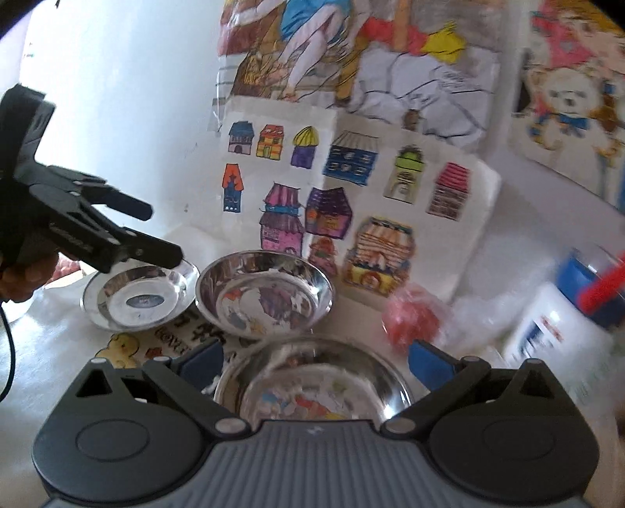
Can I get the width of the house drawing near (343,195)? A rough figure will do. about 0.06 m
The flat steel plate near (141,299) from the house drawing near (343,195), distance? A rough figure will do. about 0.29 m
